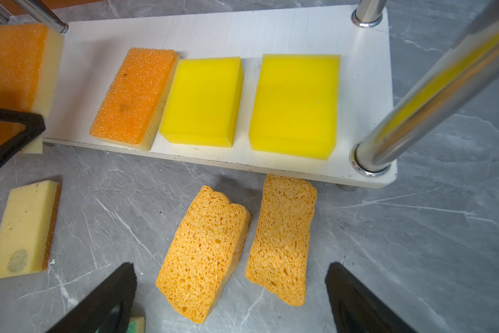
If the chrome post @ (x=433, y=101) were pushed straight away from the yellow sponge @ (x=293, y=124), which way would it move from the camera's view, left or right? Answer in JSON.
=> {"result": "right"}
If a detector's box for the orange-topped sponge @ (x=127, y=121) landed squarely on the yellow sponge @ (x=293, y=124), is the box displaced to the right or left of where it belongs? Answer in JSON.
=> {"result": "right"}
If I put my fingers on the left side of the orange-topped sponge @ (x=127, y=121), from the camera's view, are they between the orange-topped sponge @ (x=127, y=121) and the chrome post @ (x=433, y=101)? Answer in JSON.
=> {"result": "no"}
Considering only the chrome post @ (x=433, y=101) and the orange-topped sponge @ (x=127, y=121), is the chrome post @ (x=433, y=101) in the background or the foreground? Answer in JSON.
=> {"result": "the foreground"}
